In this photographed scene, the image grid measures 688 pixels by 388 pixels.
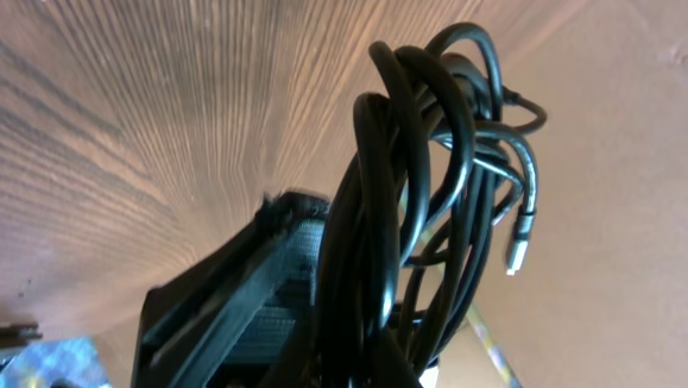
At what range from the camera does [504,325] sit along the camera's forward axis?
38.04 inches

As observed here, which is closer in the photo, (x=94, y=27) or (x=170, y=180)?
(x=94, y=27)

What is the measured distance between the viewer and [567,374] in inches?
33.24

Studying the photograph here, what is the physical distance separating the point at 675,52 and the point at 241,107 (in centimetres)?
48.7

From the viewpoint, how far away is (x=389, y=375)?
0.062 metres

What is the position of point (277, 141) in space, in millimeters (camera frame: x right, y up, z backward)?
(-60, 48, -349)

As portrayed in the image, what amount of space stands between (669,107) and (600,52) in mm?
105

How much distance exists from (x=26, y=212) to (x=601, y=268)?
76.0cm

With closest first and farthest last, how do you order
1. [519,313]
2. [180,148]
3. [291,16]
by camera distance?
1. [291,16]
2. [180,148]
3. [519,313]

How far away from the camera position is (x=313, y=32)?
0.724 ft

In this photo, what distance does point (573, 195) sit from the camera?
629mm

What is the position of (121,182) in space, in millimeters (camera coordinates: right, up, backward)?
(-152, 8, -264)

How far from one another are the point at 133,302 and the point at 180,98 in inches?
25.16

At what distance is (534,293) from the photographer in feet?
2.690

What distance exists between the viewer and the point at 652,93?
46.6 centimetres

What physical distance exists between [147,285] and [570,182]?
0.712m

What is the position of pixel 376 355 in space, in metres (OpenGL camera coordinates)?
(0.006, -0.029, -0.069)

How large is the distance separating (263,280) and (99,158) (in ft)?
0.540

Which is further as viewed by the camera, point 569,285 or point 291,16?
point 569,285

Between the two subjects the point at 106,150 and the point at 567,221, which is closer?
the point at 106,150

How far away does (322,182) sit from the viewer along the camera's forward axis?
622 mm

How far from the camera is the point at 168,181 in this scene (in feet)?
0.996

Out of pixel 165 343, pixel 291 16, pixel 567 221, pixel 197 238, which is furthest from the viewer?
pixel 567 221
